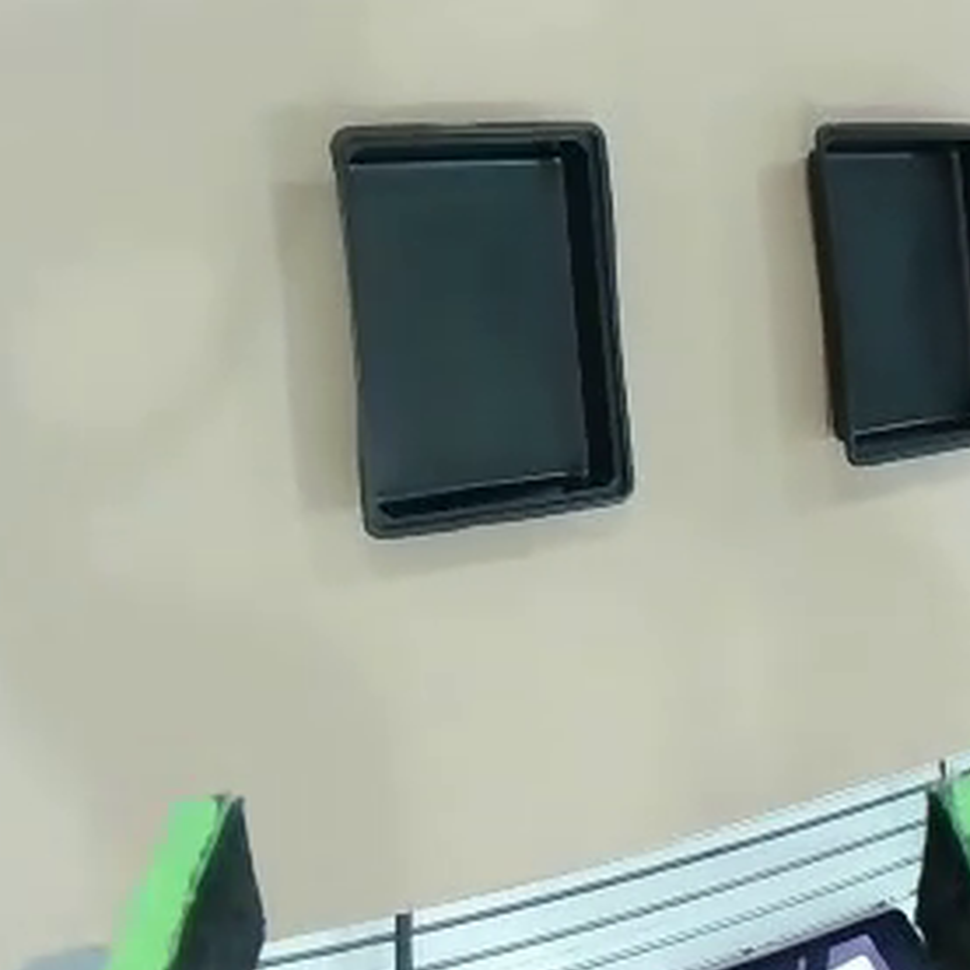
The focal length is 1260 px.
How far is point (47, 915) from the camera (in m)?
0.54
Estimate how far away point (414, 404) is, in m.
0.61
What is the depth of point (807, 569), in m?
0.71
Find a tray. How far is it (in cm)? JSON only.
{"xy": [485, 295], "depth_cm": 62.2}
